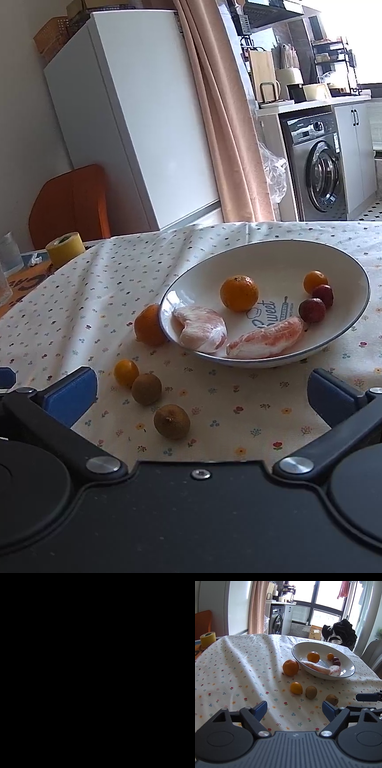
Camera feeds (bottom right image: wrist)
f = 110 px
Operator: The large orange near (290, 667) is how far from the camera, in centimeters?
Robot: 26 centimeters
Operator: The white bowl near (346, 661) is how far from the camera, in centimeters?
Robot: 34 centimeters
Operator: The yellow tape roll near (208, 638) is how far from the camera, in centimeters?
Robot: 32 centimeters
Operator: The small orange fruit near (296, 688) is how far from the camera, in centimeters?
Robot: 22 centimeters
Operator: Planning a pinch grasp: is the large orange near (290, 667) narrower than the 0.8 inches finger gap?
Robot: no
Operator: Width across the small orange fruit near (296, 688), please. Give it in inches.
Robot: 1 inch
